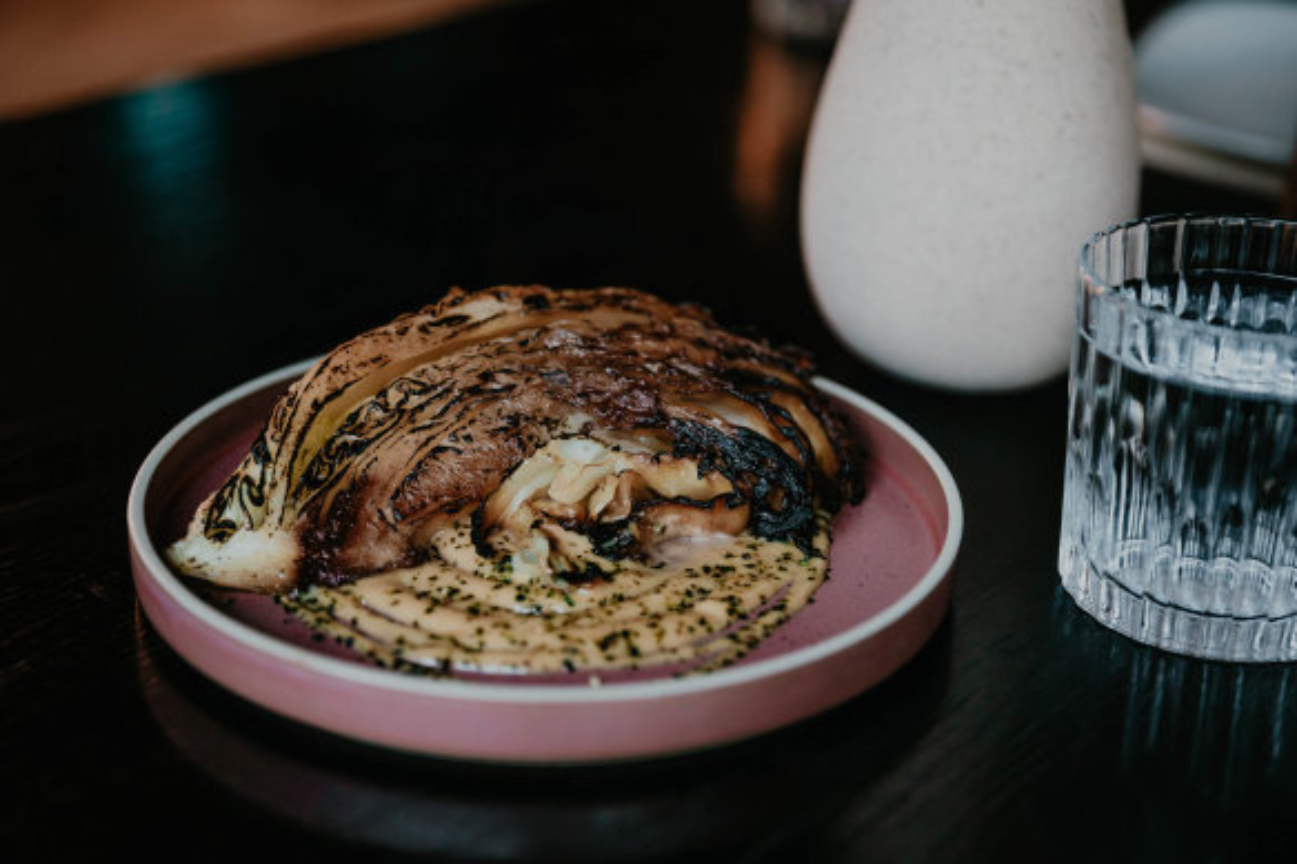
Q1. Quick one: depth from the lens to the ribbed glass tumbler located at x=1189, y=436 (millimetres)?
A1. around 550 millimetres

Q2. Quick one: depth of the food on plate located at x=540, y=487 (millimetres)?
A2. around 576 millimetres

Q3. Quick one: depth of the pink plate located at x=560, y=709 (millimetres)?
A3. around 486 millimetres

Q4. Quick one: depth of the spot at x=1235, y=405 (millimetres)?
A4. around 540 millimetres

